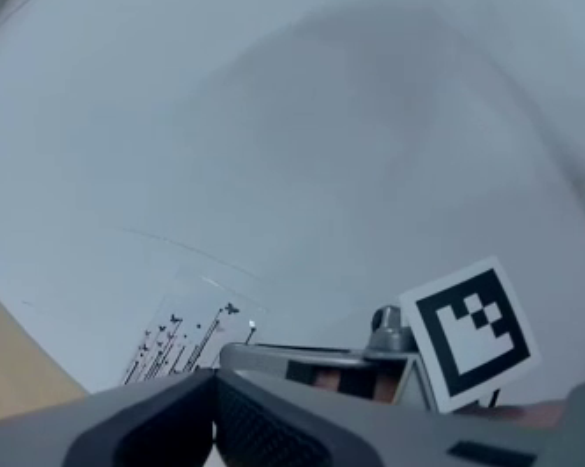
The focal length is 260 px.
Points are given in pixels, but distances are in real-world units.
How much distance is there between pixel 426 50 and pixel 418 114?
112 mm

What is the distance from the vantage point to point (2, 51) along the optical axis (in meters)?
0.66

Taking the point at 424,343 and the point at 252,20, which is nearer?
the point at 424,343

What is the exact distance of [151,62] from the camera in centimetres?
40.7

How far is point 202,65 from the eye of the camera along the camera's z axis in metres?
0.38

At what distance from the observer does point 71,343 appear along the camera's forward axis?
1.161ft

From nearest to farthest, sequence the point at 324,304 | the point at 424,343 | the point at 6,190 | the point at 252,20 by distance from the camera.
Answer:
the point at 424,343 → the point at 324,304 → the point at 252,20 → the point at 6,190

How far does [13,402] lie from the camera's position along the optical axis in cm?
20.2

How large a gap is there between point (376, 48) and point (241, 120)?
8.78 inches

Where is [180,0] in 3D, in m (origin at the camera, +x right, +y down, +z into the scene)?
(-0.202, -0.508, 0.426)

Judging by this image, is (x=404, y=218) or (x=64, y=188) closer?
(x=404, y=218)

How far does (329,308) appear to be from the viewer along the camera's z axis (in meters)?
0.31

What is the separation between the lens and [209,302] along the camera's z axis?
1.076 ft

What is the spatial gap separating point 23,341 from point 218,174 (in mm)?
533

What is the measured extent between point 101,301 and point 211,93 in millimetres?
391

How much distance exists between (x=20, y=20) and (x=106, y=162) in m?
1.46

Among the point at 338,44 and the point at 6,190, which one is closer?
the point at 338,44

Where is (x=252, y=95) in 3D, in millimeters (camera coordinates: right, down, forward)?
(-50, -202, 362)

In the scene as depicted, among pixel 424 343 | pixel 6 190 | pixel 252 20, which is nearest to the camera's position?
pixel 424 343

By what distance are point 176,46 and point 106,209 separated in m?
0.34

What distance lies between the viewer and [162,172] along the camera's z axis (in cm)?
36.5

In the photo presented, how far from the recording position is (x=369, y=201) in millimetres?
323

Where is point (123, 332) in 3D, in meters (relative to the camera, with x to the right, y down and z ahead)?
(-0.255, 0.161, 0.341)
